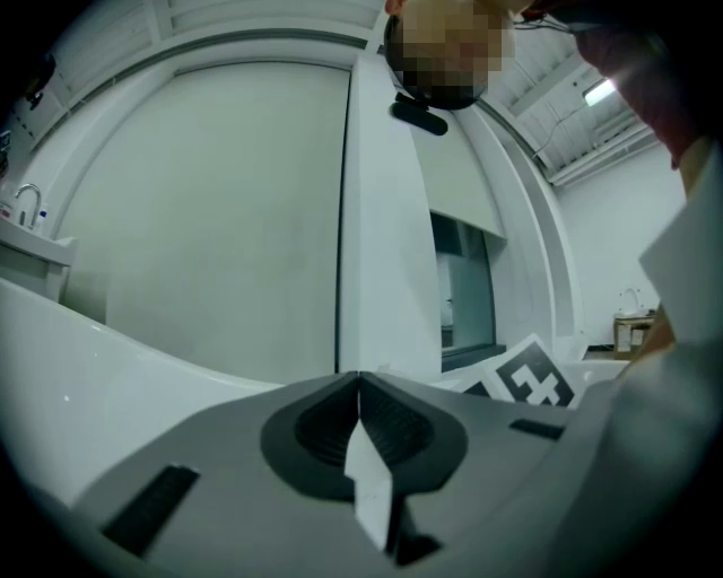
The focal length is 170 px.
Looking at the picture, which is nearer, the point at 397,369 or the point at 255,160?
the point at 397,369

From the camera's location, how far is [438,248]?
1024mm

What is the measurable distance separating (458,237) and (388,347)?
3.790ft

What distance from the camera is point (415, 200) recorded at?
42.6 cm

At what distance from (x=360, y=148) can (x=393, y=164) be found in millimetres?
105

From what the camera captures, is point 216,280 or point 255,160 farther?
point 255,160

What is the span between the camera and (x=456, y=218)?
2.333 feet

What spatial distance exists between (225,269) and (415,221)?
518 millimetres

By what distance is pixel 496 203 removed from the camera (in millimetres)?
920

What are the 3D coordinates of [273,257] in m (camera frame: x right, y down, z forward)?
(-0.245, -0.089, 0.436)

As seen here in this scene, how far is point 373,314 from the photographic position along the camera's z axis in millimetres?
330

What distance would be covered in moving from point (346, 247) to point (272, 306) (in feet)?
0.817

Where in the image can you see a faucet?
[37, 198]

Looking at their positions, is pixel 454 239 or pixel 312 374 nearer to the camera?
pixel 312 374

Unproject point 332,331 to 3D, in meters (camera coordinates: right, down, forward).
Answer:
(-0.083, 0.115, 0.464)

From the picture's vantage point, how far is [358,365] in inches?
11.97

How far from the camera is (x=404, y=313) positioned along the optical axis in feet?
1.161

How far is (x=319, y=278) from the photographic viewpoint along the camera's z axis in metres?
0.473
